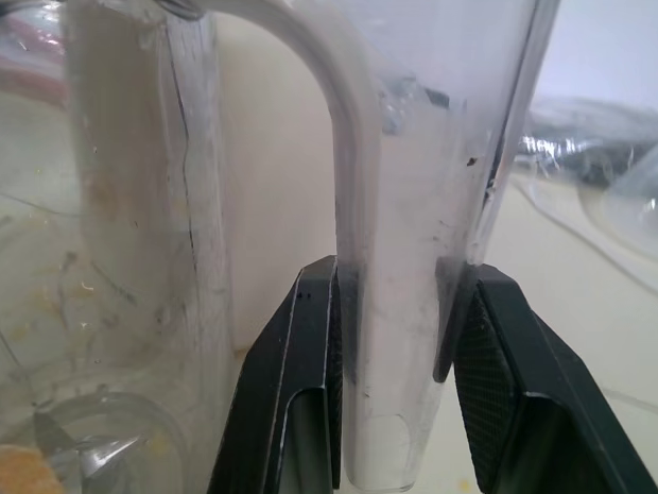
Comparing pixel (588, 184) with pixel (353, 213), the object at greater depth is pixel (588, 184).
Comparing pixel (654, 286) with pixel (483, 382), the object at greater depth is pixel (654, 286).
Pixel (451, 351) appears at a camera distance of 0.08 metres.
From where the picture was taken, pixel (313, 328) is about 0.07 metres away.
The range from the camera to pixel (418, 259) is 0.07 metres.
